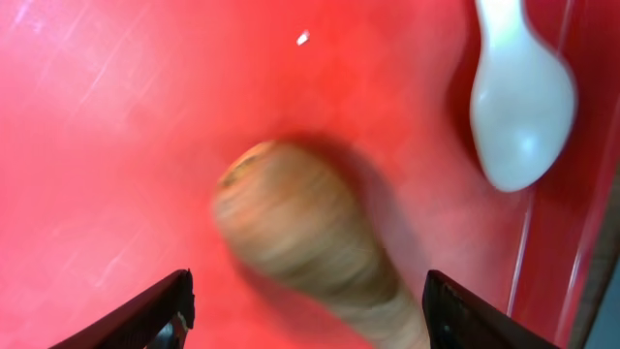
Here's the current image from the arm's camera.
<question>From where this photo was taken, how far away is the sausage stick located at (310, 253) (cm)?</question>
<answer>About 11.1 cm.</answer>
<question>In this picture, how far from the camera is the white spoon located at (522, 107) (cm)?</question>
<answer>About 10.0 cm.</answer>
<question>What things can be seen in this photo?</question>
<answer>a brownish stick-like object, a white spoon, a red surface, two dark gripper tips</answer>
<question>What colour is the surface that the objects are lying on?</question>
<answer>The surface is red.</answer>
<question>What's the range from the camera to the spot at pixel (129, 123) (cm)?</question>
<answer>About 10.3 cm.</answer>
<question>For the log: distance between the sausage stick located at (310, 253) and the white spoon located at (522, 107) (cm)?</question>
<answer>About 8.5 cm.</answer>
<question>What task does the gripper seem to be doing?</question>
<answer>It seems to be reaching to pick up or having just put down an object on a surface.</answer>
